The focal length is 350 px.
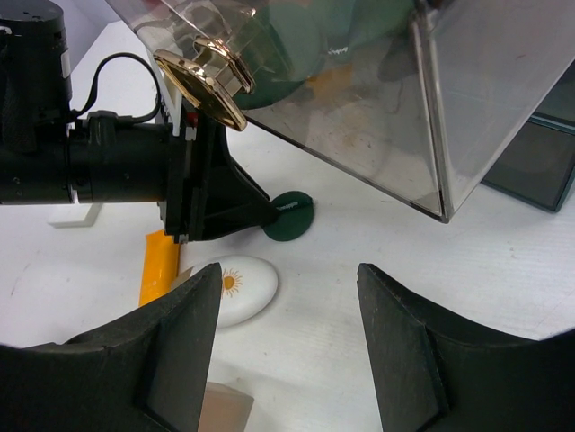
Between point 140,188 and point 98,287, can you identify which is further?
point 98,287

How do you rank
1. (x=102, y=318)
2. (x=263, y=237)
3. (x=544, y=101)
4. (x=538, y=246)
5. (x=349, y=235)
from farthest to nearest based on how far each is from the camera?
(x=102, y=318)
(x=263, y=237)
(x=349, y=235)
(x=538, y=246)
(x=544, y=101)

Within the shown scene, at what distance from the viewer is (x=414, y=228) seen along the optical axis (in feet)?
0.889

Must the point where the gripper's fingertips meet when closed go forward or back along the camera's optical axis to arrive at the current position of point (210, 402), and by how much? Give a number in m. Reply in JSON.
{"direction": "forward", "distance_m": 0.065}

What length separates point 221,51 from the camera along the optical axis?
112 mm

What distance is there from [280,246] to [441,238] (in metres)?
0.131

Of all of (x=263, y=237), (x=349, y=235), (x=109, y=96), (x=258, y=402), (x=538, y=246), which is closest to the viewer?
(x=538, y=246)

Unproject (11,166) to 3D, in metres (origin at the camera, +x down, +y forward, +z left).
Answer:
(-0.029, 0.195, 0.157)

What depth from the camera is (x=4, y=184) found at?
19.9cm

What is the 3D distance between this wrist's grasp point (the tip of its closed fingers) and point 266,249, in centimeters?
16.8

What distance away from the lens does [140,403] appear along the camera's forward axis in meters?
0.072

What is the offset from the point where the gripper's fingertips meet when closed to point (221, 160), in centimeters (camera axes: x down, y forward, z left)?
(-6.4, 10.2, 4.8)

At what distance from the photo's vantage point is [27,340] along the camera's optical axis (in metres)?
0.379

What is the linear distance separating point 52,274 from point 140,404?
43.1 cm

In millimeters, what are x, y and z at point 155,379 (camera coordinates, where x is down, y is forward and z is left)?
(36, 79, 31)

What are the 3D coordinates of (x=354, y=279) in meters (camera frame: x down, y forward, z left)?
(0.046, 0.269, -0.048)

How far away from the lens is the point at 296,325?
269 mm

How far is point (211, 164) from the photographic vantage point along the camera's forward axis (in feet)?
0.806

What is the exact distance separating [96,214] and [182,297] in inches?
15.80

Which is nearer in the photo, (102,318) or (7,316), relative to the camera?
(102,318)

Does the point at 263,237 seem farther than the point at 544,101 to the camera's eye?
Yes

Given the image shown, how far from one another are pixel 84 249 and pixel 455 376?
0.452 meters

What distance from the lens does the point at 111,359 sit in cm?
6.1

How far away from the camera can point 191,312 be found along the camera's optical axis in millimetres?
107

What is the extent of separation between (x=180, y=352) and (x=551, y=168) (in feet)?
0.721

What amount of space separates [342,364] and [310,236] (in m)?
0.107

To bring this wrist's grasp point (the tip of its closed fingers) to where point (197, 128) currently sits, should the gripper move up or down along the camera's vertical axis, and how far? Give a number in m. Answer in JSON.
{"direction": "up", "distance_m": 0.081}
